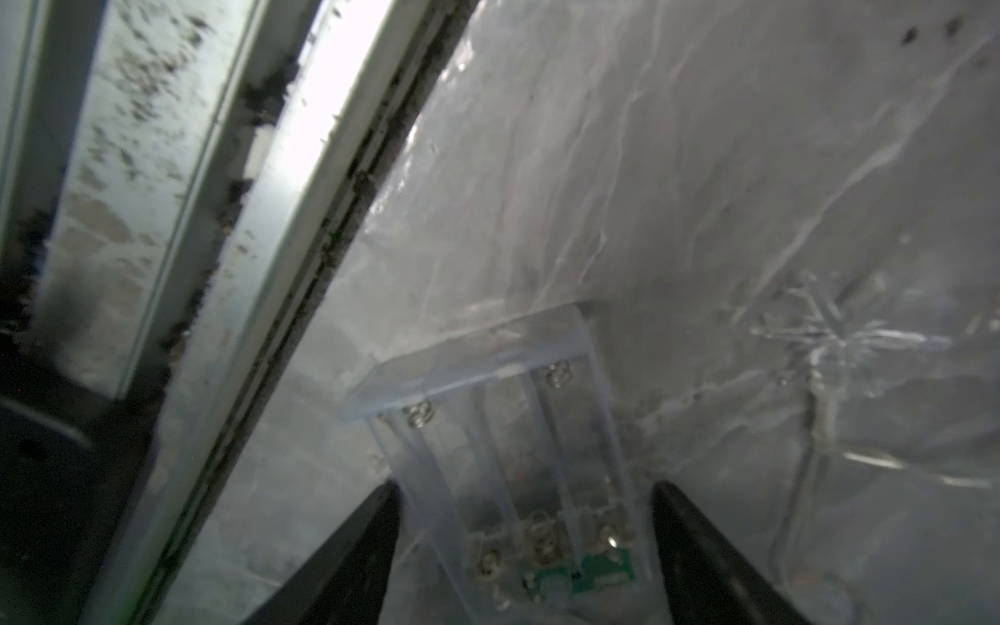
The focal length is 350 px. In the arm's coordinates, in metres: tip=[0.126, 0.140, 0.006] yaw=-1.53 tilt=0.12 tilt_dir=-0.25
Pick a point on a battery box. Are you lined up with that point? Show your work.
Battery box: at (487, 411)
Spot straight below the gripper: (518, 504)
Gap right in the picture: about -0.007 m
Gap up in the picture: about 0.027 m
Picture right, in the arm's axes = (cos(yaw), sin(yaw)) = (cos(-1.53), sin(-1.53)) = (0.041, -0.999)
Picture up, in the arm's axes = (-sin(yaw), cos(yaw)) = (0.999, 0.041)
Move = gap right * picture right + gap up * picture up = -0.007 * (0.041, -0.999) + 0.027 * (0.999, 0.041) = (0.027, 0.008) m
Target = tip + move = (0.126, 0.140) + (0.027, 0.008) = (0.153, 0.148) m
Distance to move = sqrt(0.027^2 + 0.008^2) = 0.028 m
Lined up (within 0.02 m)? 0.028 >= 0.02, so no
